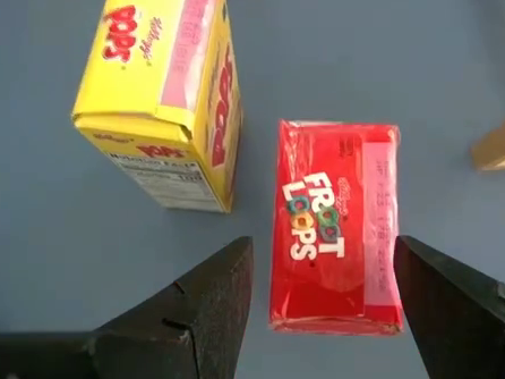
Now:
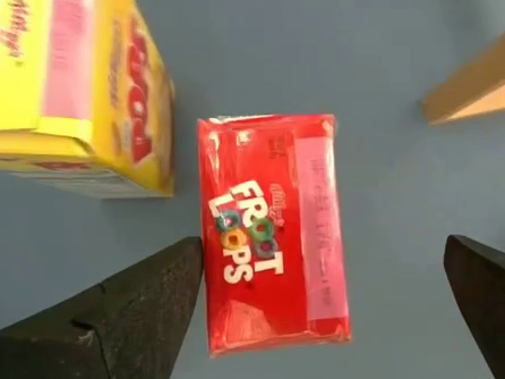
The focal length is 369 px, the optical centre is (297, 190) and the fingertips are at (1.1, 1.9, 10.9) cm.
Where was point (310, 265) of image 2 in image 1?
[368, 253]
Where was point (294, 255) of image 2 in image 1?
[355, 243]
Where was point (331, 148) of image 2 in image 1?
[394, 154]
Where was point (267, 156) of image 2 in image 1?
[338, 154]
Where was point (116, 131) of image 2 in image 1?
[206, 131]
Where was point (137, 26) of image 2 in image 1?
[229, 53]
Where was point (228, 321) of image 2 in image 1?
[289, 295]
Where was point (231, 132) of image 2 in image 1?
[307, 132]
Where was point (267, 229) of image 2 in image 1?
[333, 217]
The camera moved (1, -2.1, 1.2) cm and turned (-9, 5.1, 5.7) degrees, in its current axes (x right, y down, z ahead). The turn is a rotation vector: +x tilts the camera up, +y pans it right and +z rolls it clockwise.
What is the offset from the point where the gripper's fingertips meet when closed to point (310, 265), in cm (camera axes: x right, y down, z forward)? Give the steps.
Match in image 1: (368, 253)
Lens distortion: small
Corrected for the turn = (368, 253) rotated by (9, -5.1, -5.7) degrees = (337, 189)
Shift in y = 189 - 265 = -76 px
Pixels from centre = 189 - 190 = -1 px
Depth = (focal length · move down - pixels from centre · move ahead) / shift = (369 · (-2.1) - (-1) · 1.2) / (-76) = (-774.9 - (-1.2)) / (-76) = -773.7 / (-76) = 10.2 cm
Right of the camera = (x - centre x) · depth / focal length = (310 - 297) · 10.2 / 369 = 0.4 cm
Down from the camera = (y - centre y) · depth / focal length = (265 - 190) · 10.2 / 369 = 2.1 cm
From the fingertips = (right, down, depth) - fingertips = (0.4, 2.1, 10.2) - (1.1, 1.9, 10.9) = (-0.7, 0.2, -0.7) cm
Between the fingers? yes
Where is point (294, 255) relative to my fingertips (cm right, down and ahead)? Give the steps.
Match in image 1: (355, 243)
Lens distortion: small
Corrected for the turn = (355, 243) rotated by (9, -5.1, -5.7) degrees = (323, 180)
Shift in y = 180 - 255 = -75 px
Pixels from centre = 180 - 190 = -10 px
Depth = (focal length · move down - pixels from centre · move ahead) / shift = (369 · (-2.1) - (-10) · 1.2) / (-75) = (-774.9 - (-12)) / (-75) = -762.9 / (-75) = 10.2 cm
Right of the camera = (x - centre x) · depth / focal length = (294 - 297) · 10.2 / 369 = -0.1 cm
Down from the camera = (y - centre y) · depth / focal length = (255 - 190) · 10.2 / 369 = 1.8 cm
From the fingertips = (right, down, depth) - fingertips = (-0.1, 1.8, 10.2) - (1.1, 1.9, 10.9) = (-1.2, -0.1, -0.7) cm
Between the fingers? yes
